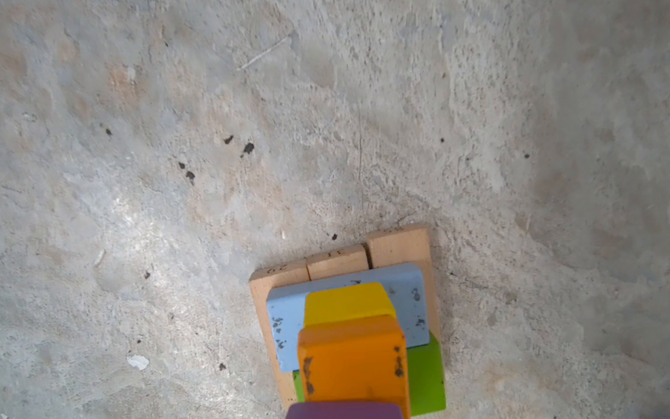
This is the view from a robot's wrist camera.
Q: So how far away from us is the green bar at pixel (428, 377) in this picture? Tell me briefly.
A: Roughly 14 centimeters.
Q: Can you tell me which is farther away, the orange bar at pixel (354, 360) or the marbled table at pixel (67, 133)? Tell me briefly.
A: The marbled table.
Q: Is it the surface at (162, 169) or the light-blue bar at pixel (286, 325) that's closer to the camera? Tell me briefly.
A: It's the light-blue bar at pixel (286, 325).
